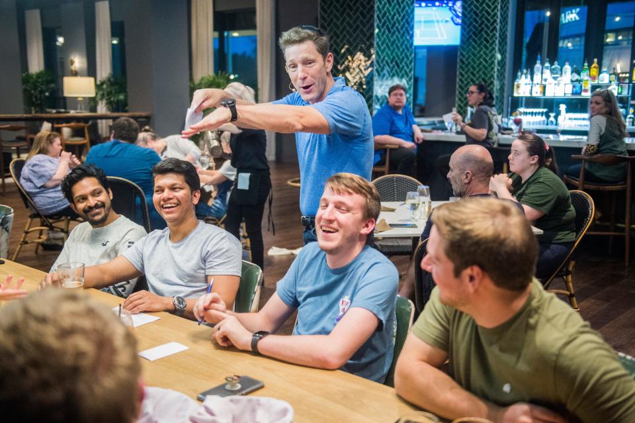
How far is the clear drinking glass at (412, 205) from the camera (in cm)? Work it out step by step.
Edges: (412, 191), (412, 222)
Real size ≈ 19.6 cm
Size in pixels = 222 - 191 = 31 px
Focal length ≈ 620 px
Distance = focal length * real size / size in pixels = 620 * 19.6 / 31 = 392.0 cm
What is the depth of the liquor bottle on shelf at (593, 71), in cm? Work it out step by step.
Edges: (595, 58), (593, 81)
Real size ≈ 30.8 cm
Size in pixels = sqrt((595 - 593)^2 + (81 - 58)^2) = 23 px
Distance = focal length * real size / size in pixels = 620 * 30.8 / 23 = 830.3 cm
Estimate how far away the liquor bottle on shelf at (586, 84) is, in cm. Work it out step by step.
Edges: (586, 76), (585, 95)
Real size ≈ 25.9 cm
Size in pixels = sqrt((586 - 585)^2 + (95 - 76)^2) = 19 px
Distance = focal length * real size / size in pixels = 620 * 25.9 / 19 = 845.2 cm
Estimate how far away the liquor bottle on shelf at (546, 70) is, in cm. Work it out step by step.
Edges: (545, 59), (547, 81)
Real size ≈ 29.4 cm
Size in pixels = sqrt((547 - 545)^2 + (81 - 59)^2) = 22 px
Distance = focal length * real size / size in pixels = 620 * 29.4 / 22 = 828.5 cm
